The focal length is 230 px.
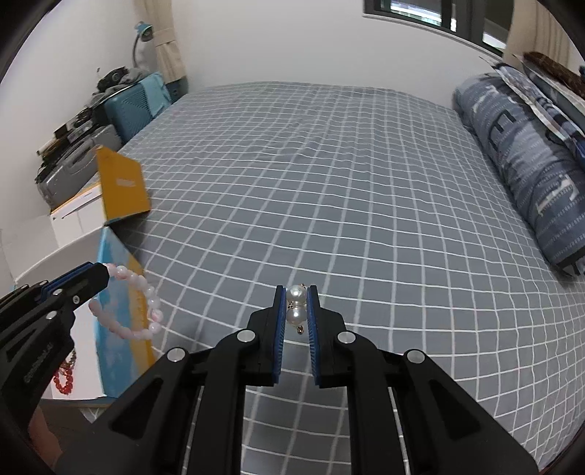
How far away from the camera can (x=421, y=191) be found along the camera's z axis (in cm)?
46.5

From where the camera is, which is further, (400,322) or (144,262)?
(144,262)

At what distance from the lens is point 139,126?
0.80m

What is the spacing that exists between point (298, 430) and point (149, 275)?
12.79 inches

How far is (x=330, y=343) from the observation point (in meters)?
0.07

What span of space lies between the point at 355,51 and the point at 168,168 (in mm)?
900

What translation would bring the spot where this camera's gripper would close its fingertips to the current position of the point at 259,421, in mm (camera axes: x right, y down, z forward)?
(-46, 174, 63)

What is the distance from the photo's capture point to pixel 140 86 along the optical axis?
0.71 metres

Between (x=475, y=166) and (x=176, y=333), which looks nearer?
(x=176, y=333)

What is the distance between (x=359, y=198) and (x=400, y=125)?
461mm

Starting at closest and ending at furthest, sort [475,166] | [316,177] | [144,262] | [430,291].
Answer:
1. [430,291]
2. [144,262]
3. [316,177]
4. [475,166]

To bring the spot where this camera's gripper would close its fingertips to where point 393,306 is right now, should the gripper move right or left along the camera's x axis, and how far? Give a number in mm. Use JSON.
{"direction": "right", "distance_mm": 131}

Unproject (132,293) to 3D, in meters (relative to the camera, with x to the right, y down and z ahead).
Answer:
(-0.243, 0.082, 0.256)

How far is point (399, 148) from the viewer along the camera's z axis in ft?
1.95

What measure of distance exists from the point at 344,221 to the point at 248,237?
0.17 m

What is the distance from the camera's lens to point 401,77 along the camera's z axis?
2.457ft

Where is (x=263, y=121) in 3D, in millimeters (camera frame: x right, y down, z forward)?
(-128, -417, 723)

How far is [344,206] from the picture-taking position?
428mm

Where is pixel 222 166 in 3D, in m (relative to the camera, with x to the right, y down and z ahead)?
(-0.198, -0.186, 0.541)

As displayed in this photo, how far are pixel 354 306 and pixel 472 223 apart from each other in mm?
349

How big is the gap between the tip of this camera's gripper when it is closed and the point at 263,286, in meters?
0.19

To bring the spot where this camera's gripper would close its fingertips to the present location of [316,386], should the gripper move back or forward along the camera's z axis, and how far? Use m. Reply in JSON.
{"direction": "forward", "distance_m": 0.092}

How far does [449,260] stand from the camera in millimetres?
331

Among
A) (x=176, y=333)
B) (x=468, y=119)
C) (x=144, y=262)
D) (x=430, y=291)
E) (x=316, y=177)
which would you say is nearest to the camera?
(x=176, y=333)

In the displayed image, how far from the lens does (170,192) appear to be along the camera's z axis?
476 millimetres

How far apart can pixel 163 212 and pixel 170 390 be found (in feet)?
1.54

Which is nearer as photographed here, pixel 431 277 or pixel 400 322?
pixel 400 322
